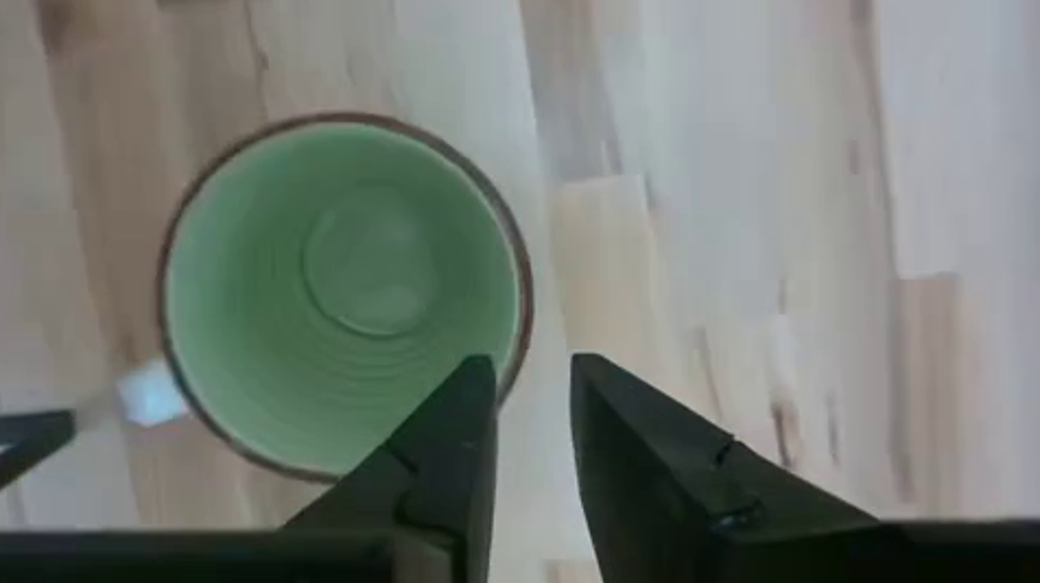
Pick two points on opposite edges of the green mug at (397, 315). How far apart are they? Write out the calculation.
Real span ≈ 8.6 cm
Edge pixels: (166, 238), (523, 357)
Apparent span = √((523 - 166)² + (357 - 238)²) = 376 px
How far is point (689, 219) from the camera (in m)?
0.27
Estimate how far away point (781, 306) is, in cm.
27.4
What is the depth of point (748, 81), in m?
0.27
